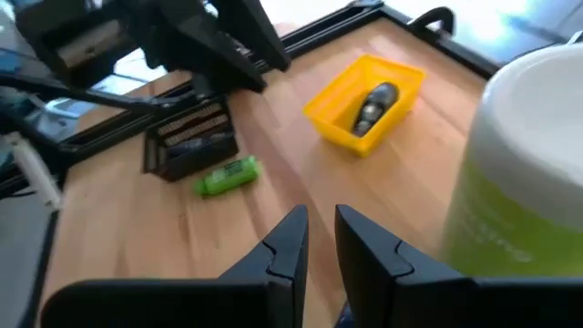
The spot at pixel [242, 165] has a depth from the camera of 43 cm.
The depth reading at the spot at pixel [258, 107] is 55 cm.
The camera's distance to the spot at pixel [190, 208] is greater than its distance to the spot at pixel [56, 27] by 31 cm.
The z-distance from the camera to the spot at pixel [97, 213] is 49 cm.
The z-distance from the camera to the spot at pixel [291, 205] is 40 cm.
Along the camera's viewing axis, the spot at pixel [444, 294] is 4 cm out.
